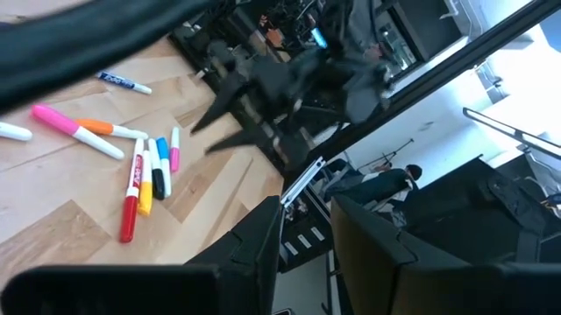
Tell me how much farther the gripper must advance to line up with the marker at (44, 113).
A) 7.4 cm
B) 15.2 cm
B)
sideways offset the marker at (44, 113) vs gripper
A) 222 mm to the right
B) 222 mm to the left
B)
